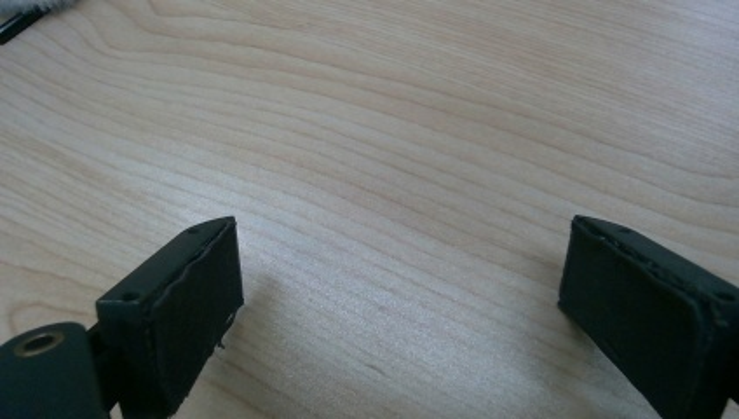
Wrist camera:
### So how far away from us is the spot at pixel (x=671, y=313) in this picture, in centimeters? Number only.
5.9

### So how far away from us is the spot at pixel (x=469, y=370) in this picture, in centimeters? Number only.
9.2

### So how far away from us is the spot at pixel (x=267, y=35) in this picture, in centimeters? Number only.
15.3

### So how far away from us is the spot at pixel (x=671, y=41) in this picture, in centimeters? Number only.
14.1

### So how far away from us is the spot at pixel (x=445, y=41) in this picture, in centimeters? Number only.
14.7

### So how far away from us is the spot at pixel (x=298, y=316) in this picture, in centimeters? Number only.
10.0

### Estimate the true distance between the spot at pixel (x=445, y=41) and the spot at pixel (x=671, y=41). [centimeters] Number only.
8.4

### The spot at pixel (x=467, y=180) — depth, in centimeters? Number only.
11.7

